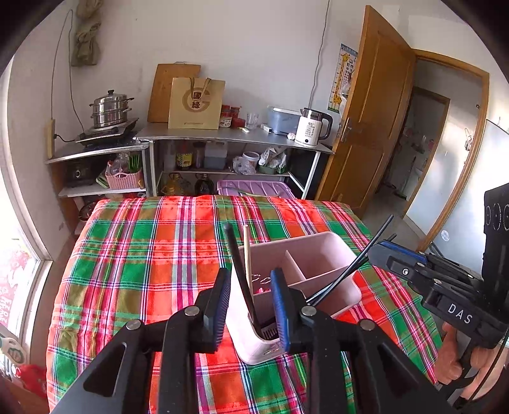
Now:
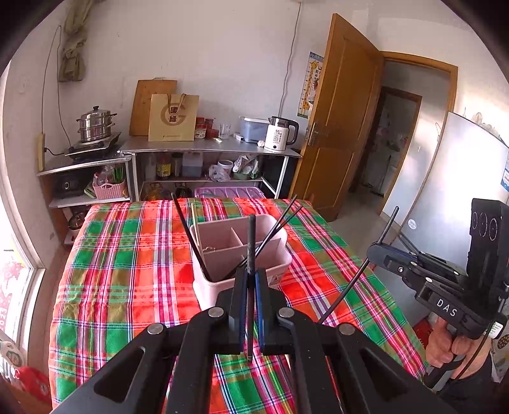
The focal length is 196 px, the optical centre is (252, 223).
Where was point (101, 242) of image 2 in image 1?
[105, 249]
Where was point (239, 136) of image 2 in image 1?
[267, 127]
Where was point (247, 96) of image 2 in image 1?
[275, 86]
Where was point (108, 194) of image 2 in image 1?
[123, 184]
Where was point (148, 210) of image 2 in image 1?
[165, 209]
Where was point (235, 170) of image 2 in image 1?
[262, 163]
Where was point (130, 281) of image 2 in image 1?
[142, 308]
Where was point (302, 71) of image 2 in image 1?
[333, 63]
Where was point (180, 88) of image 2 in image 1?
[204, 74]
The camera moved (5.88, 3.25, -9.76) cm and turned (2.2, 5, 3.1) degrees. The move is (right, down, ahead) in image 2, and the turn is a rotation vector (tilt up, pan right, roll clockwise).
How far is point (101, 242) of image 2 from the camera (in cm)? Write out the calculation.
Same point in image 1: (105, 249)
Lens distortion: too large to triangulate
Depth ~ 37.7 cm
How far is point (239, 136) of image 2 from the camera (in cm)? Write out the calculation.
Same point in image 1: (267, 127)
Lens distortion: too large to triangulate
Depth ~ 139.5 cm
